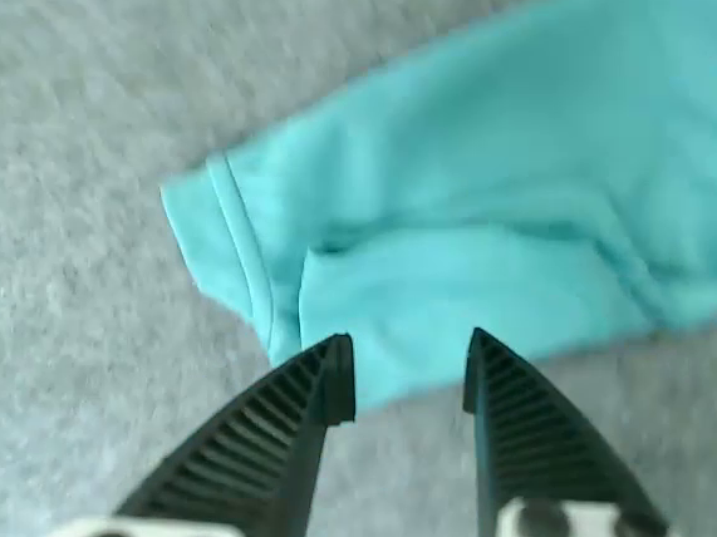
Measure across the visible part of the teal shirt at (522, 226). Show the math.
Actual span: about 12.5 cm
Opposite edges: (460, 33), (562, 349)
Span in the image = sqrt((562 - 460)^2 + (349 - 33)^2) = 332 px
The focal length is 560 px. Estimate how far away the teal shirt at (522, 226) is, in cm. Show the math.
Depth = focal length * actual span / span in the image = 560 * 12.5 / 332 = 21.1 cm
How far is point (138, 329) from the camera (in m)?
0.247
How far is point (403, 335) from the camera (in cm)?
21.9
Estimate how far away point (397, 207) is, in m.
0.216
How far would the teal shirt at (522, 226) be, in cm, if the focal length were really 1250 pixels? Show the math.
Depth = focal length * actual span / span in the image = 1250 * 12.5 / 332 = 47.1 cm
